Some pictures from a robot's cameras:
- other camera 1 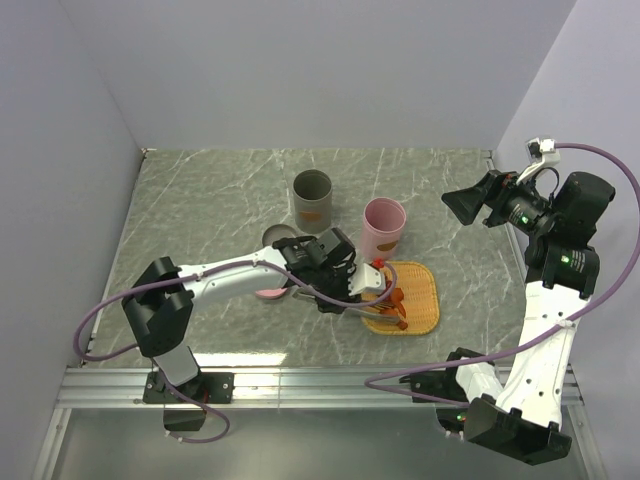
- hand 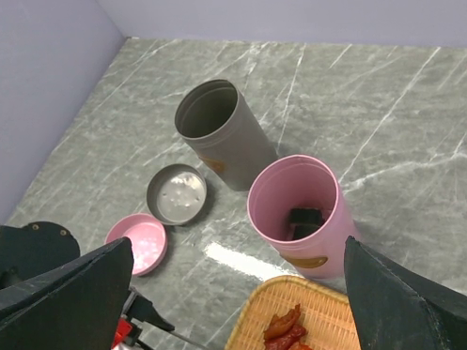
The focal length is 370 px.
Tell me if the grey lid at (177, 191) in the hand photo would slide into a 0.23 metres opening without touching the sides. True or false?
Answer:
true
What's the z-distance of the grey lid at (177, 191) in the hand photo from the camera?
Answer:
0.662 metres.
